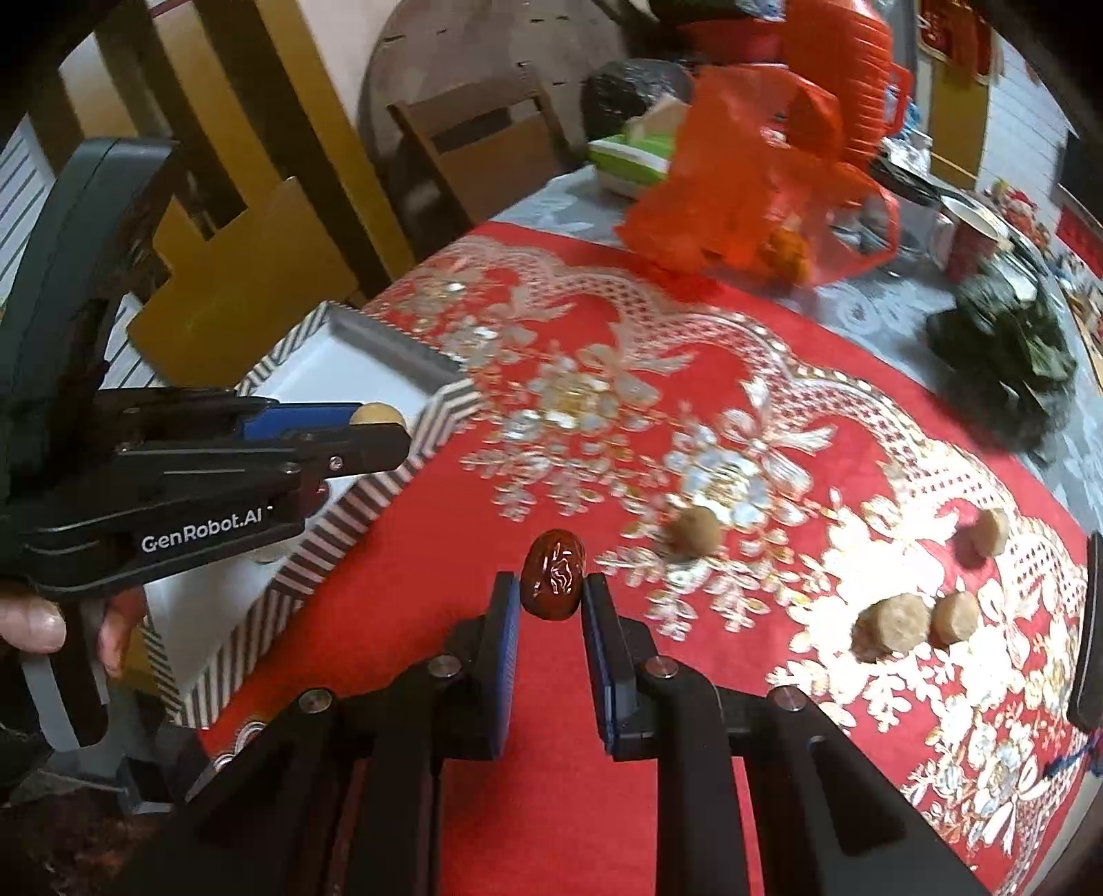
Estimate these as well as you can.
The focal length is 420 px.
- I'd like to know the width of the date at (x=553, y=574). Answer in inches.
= 0.7
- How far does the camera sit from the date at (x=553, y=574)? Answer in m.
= 0.114
